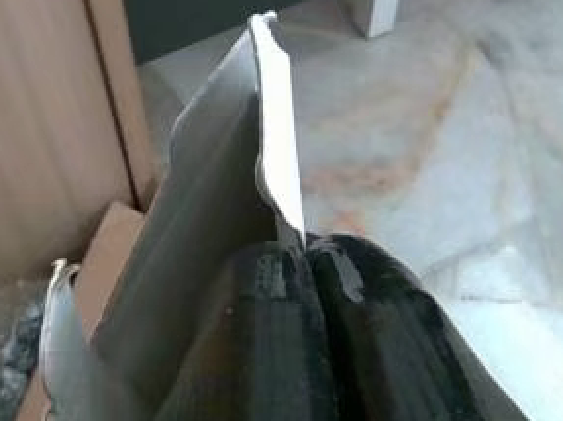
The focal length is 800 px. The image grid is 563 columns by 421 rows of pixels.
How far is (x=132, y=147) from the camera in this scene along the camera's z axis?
51.0 cm

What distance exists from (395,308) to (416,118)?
93.6 cm

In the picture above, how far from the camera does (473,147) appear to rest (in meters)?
0.971

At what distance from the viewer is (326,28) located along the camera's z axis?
1.057 metres

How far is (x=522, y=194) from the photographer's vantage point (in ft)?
3.085

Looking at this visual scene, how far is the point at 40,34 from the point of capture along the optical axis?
15.40 inches

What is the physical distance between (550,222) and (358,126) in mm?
249

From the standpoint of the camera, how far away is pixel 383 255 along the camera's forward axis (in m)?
0.087

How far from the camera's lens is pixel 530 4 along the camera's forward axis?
3.614 ft

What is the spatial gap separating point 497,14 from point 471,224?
0.337m

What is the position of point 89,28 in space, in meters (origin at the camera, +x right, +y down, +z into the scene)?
(-0.100, -0.094, 0.406)

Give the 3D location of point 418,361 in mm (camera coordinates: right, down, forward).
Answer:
(11, 13, 67)

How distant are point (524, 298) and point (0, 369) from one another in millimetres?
573

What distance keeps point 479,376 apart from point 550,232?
89.5 cm

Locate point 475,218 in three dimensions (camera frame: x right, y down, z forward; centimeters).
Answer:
(21.8, 0.9, 92.0)

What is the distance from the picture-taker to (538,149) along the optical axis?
975 millimetres

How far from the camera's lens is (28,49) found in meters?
0.395
